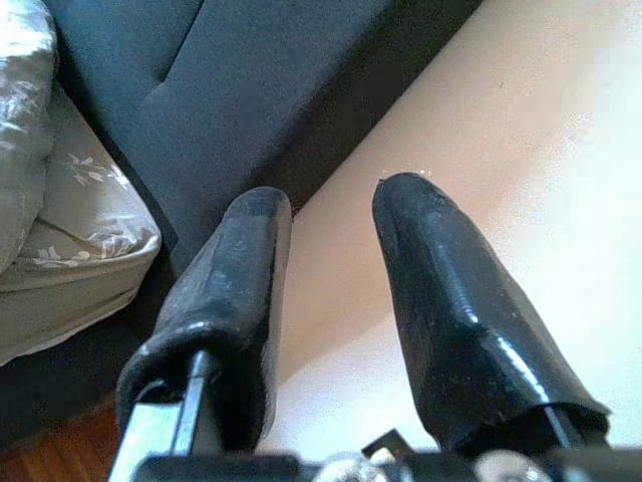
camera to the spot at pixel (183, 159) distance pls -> 585 mm, roughly.
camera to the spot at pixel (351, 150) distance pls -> 571 mm, roughly.
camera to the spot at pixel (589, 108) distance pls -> 455 mm, roughly.
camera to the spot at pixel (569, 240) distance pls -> 474 mm, roughly.
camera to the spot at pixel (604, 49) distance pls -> 445 mm, roughly.
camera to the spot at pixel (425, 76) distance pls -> 536 mm, roughly.
